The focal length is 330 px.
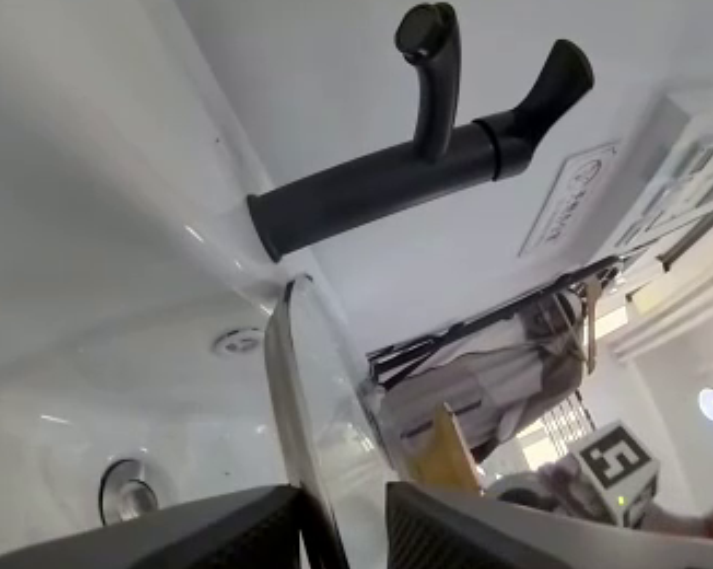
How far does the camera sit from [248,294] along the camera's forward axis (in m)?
0.154

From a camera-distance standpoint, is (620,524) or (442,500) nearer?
(442,500)

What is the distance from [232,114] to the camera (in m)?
0.185

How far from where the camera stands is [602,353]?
174.82 inches

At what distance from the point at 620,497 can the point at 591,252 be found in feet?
1.903

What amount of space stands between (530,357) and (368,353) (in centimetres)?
52.6

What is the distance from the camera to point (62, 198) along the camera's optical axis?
0.229ft

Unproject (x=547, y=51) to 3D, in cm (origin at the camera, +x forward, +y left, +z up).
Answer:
(25.2, -17.6, 21.7)

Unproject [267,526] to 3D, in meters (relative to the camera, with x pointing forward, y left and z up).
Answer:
(0.071, 0.023, -0.064)

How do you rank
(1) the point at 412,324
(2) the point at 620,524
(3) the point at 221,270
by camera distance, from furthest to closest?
1. (1) the point at 412,324
2. (2) the point at 620,524
3. (3) the point at 221,270

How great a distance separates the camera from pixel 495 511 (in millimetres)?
71

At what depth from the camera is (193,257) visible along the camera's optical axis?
11.6 cm

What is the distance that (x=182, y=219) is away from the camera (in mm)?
106

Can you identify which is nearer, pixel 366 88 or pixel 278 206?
pixel 278 206

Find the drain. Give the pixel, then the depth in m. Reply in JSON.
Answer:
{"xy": [125, 493], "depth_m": 0.143}

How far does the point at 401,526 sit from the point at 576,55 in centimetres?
21.1

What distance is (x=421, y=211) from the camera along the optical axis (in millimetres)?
393

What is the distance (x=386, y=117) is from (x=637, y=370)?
607.1 centimetres
